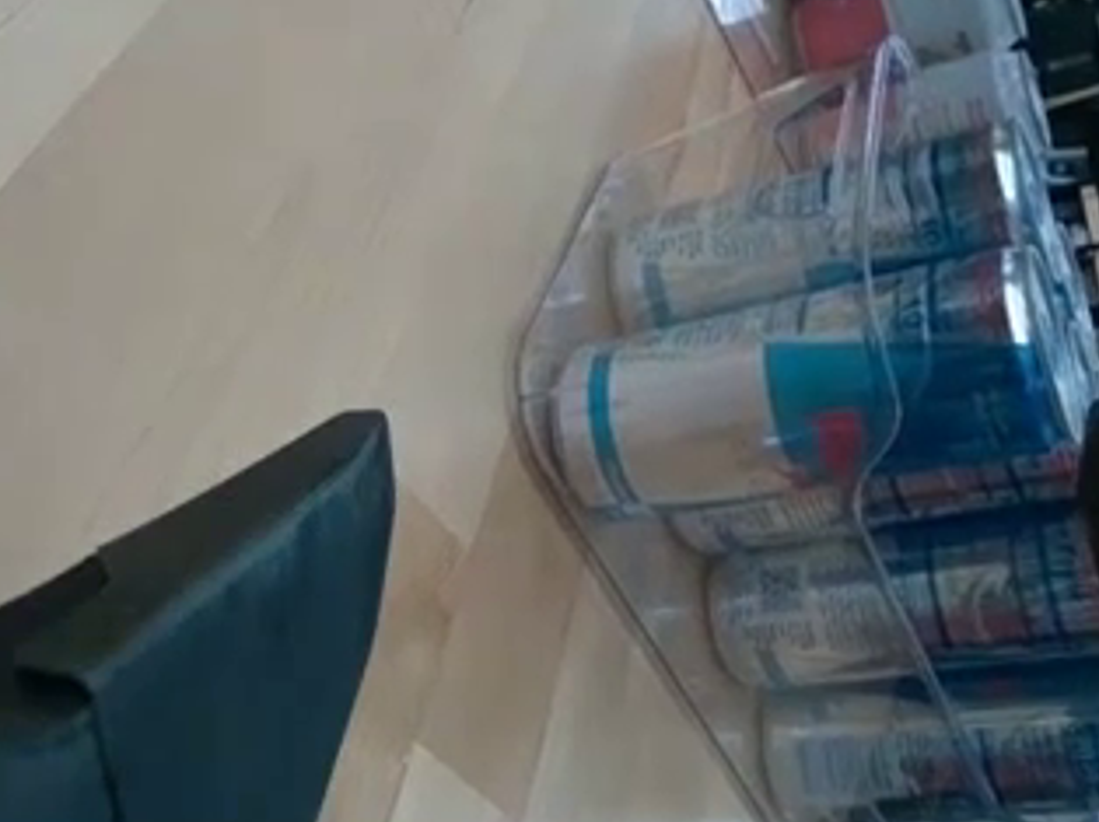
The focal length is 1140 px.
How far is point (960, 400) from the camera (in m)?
0.274
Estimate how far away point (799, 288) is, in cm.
32.7
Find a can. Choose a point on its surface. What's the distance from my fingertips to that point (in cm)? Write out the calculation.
Where the fingertips would meet: pixel (734, 459), depth ≈ 10.9 cm
Can: pixel (743, 250), depth ≈ 34.5 cm
Forward = object depth - fingertip depth = 34.5 - 10.9 = 23.6 cm
Right of the fingertips ≈ 2.6 cm
Down from the fingertips ≈ -2.3 cm
Distance = sqrt(forward^2 + right^2 + down^2) = sqrt(23.6^2 + 2.6^2 + (-2.3)^2) = 23.9 cm
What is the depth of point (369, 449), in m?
0.096
